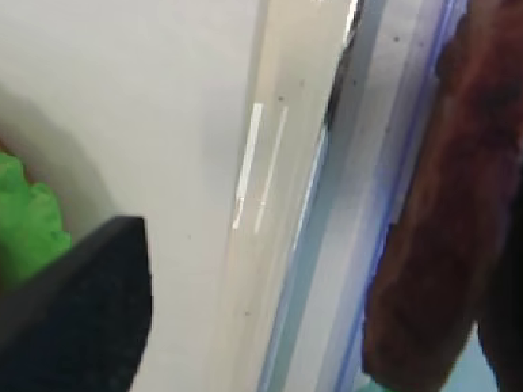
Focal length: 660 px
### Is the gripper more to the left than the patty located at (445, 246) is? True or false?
True

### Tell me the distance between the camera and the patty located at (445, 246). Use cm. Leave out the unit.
10.3

